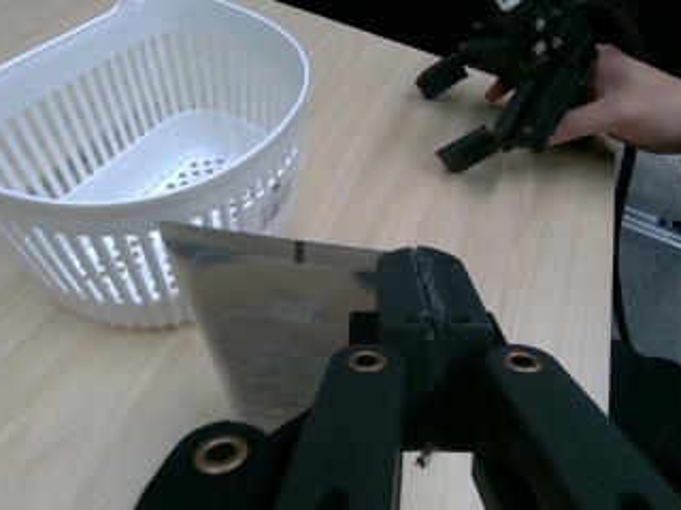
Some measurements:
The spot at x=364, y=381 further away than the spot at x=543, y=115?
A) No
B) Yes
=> A
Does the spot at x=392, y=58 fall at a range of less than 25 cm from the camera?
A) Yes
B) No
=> B
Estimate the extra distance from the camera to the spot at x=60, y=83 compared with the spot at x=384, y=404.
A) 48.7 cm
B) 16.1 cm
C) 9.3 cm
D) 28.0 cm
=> B
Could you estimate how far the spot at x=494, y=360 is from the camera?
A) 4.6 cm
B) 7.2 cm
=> B
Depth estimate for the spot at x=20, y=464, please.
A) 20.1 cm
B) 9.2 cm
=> A
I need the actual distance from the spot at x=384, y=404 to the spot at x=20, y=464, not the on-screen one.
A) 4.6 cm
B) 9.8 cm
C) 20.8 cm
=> C
